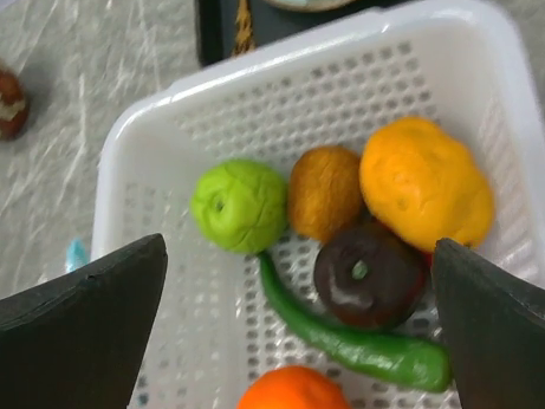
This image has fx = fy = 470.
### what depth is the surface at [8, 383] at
7.9 cm.

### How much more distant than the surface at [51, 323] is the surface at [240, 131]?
23.3 cm.

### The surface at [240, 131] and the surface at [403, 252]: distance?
14.1 cm.

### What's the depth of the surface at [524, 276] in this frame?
20.5 cm.

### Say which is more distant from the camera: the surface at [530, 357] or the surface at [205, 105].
The surface at [205, 105].

